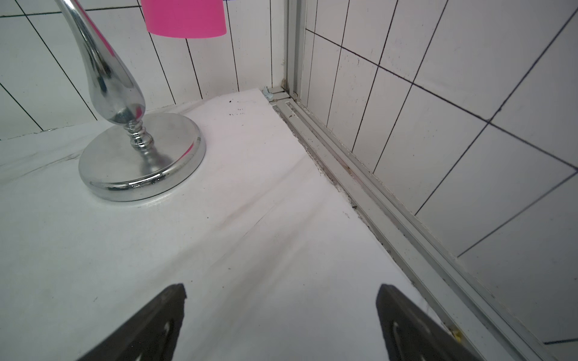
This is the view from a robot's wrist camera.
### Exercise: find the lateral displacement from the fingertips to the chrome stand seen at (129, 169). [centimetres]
18.0 cm to the left

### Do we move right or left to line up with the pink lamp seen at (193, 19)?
Left

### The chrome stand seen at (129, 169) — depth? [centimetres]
23.6 cm

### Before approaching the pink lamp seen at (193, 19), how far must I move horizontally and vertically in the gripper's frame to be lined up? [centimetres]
8.9 cm to the left / 13.2 cm up

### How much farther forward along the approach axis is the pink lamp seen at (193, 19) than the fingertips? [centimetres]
18.2 cm

